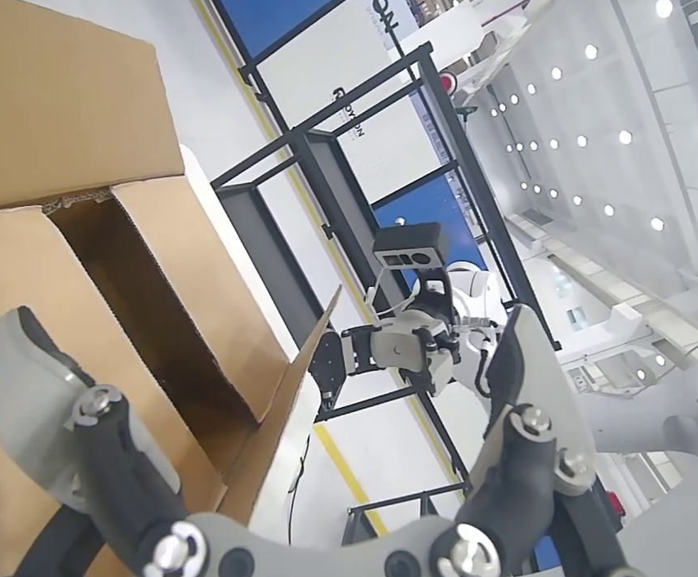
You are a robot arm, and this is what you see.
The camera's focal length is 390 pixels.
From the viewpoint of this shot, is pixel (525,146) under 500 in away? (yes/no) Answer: yes
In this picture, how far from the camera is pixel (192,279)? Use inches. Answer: 12.5 in
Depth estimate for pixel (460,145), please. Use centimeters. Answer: 90.3 cm
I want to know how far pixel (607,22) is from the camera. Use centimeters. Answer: 455.7 cm
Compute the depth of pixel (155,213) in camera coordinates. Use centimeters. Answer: 30.3 cm
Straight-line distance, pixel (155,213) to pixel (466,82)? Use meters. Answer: 6.816 m
